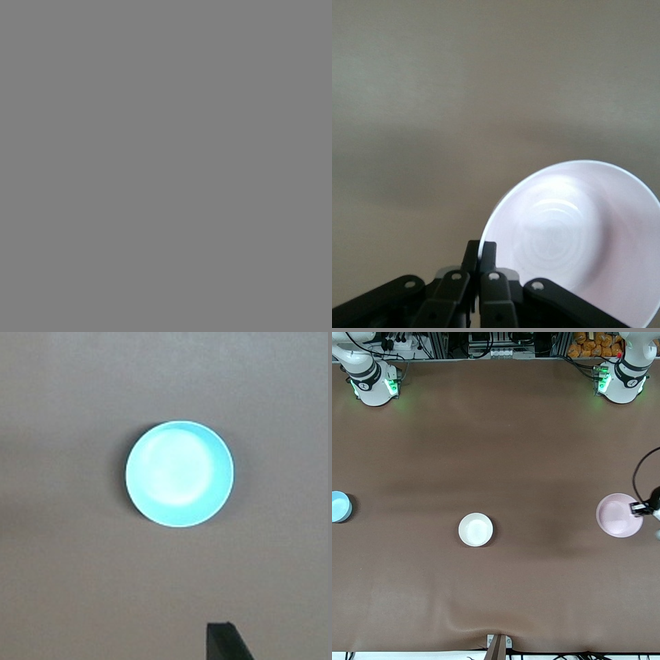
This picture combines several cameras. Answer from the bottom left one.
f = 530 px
estimated width of the blue bowl at <180, 475>: 12 centimetres
